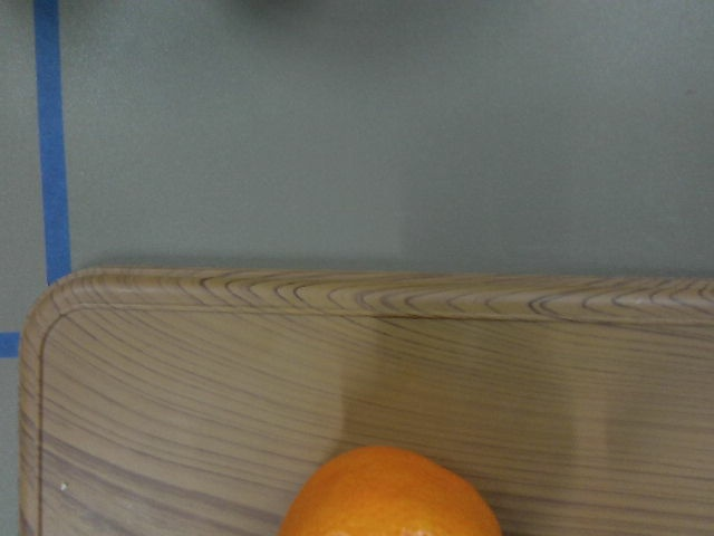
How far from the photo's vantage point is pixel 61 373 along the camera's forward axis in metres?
0.18

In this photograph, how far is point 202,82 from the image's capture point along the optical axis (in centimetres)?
19.6

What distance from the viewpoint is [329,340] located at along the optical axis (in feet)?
0.58

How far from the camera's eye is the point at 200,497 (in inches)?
7.10

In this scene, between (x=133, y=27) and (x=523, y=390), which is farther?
(x=133, y=27)

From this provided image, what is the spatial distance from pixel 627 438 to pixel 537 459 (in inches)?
1.19

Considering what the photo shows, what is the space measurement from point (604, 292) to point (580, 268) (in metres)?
0.01

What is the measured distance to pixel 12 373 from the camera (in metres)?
0.20

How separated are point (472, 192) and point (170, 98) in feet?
0.39

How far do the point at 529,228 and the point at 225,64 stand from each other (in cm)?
12.8

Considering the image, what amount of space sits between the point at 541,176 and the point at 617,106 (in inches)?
1.44

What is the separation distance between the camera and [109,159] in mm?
197

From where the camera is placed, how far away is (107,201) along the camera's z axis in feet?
0.65

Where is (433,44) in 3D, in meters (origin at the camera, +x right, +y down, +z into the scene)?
(0.028, -0.083, 0.190)

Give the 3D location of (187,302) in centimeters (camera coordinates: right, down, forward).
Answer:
(-6.0, 1.1, 18.2)

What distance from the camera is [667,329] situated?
170 mm

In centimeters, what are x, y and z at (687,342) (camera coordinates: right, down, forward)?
(10.8, 2.3, 17.0)

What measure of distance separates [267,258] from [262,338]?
31 mm

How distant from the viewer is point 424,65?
0.19 metres
